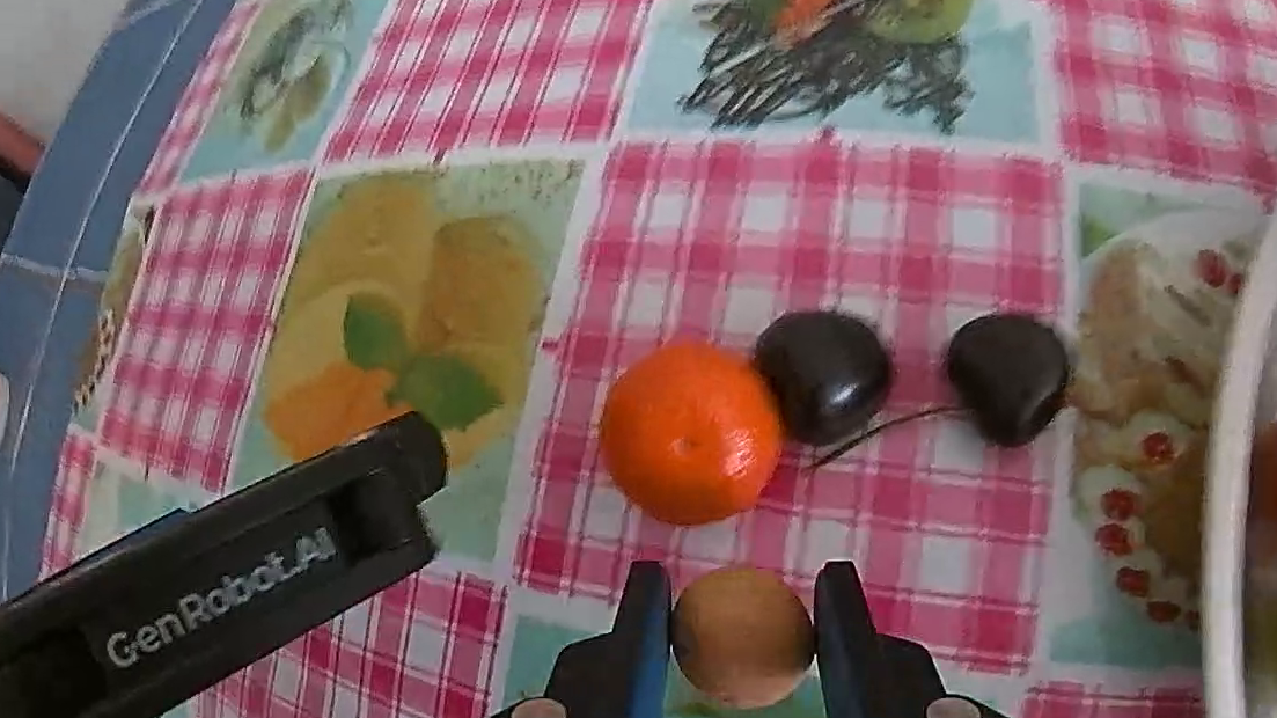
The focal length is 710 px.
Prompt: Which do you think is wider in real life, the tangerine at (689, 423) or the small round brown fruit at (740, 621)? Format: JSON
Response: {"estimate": "tangerine"}

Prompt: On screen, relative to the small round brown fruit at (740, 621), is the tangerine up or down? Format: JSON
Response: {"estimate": "up"}

